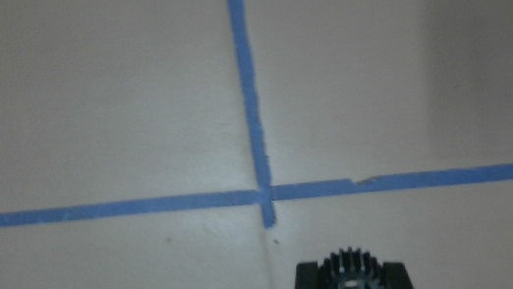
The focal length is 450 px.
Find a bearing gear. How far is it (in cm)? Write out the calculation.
Pixel: (350, 274)
Endpoints: (320, 284), (382, 284)
Span in the image = 382 - 320 = 62 px
True span ~ 2.0 cm
Distance from the camera = focal length * true span / span in the image = 450 * 2.0 / 62 = 14.5 cm
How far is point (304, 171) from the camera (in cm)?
28.3
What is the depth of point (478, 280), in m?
0.282
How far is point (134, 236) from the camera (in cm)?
30.3
